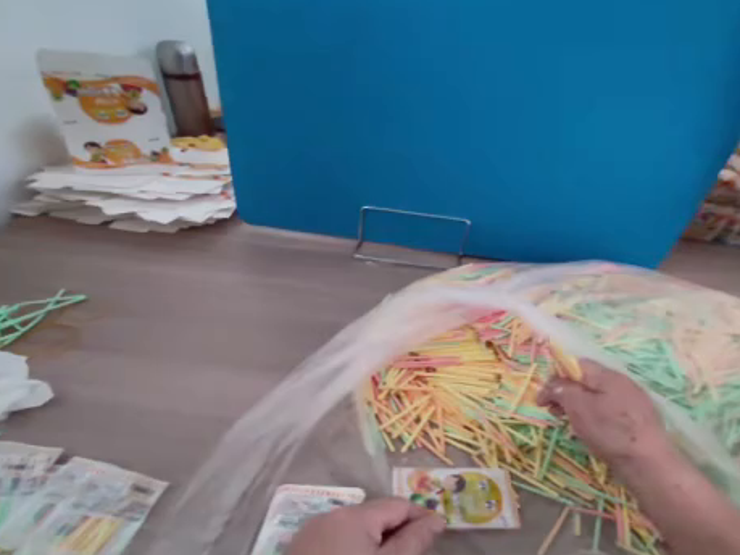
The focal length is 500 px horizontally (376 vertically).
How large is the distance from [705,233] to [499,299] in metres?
0.559

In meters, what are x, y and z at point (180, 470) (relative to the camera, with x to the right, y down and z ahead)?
(-0.159, 0.221, 0.441)

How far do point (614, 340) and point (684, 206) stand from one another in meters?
0.291

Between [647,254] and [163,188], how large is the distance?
672mm

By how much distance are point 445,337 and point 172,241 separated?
0.434 meters

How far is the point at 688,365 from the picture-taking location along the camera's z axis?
1.442ft

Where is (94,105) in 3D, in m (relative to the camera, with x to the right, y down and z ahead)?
(-0.346, -0.290, 0.746)

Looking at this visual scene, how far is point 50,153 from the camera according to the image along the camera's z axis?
2.739ft

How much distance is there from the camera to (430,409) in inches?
18.53

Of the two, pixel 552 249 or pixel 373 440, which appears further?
pixel 552 249

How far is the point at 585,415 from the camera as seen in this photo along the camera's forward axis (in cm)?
30.8

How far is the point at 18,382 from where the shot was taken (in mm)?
508

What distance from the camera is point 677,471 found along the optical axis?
0.268 metres

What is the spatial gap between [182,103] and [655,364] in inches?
39.76

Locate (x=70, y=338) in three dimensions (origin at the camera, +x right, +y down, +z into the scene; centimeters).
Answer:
(-31.4, 9.1, 58.7)

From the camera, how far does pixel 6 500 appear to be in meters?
0.389

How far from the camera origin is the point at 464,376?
483 mm

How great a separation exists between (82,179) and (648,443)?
0.792 metres

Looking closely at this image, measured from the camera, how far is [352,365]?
47.2 centimetres
